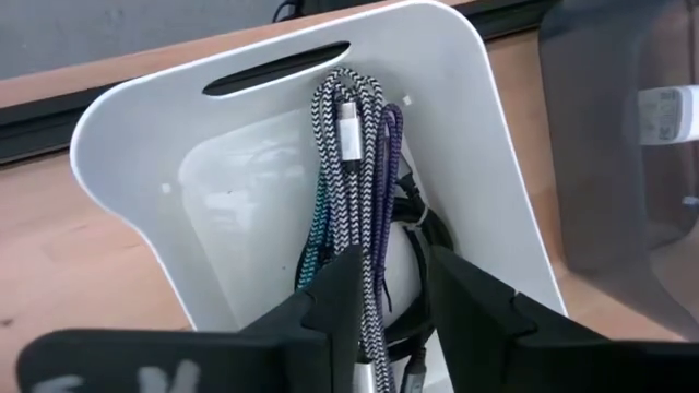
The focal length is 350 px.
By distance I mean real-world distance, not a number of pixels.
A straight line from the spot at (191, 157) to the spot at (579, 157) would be 0.207 m long.
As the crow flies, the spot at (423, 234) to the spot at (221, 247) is 0.101 m.
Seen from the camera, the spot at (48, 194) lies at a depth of 0.153 m.
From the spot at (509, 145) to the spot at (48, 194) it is 0.193 m.
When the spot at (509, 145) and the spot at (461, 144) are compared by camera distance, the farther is the spot at (461, 144).
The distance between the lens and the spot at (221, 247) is 0.169 m.
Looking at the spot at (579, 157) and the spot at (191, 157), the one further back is the spot at (579, 157).
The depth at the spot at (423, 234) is 0.185 m.
